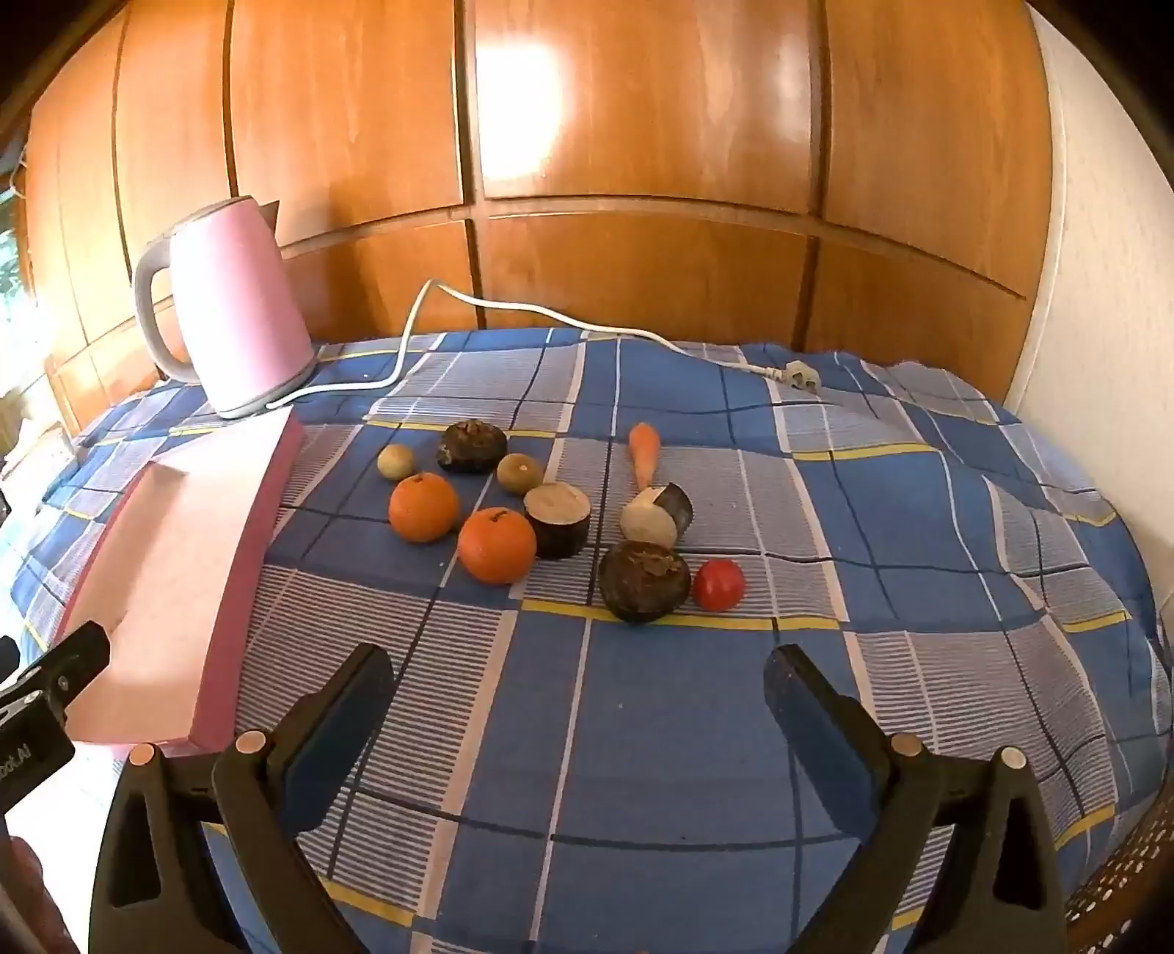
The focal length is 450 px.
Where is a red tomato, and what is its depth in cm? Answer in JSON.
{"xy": [720, 585], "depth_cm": 20.4}
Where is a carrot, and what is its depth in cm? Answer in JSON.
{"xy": [644, 453], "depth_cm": 29.9}
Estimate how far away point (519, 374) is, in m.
0.411
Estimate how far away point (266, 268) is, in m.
0.341
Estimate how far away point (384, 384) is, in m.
0.403
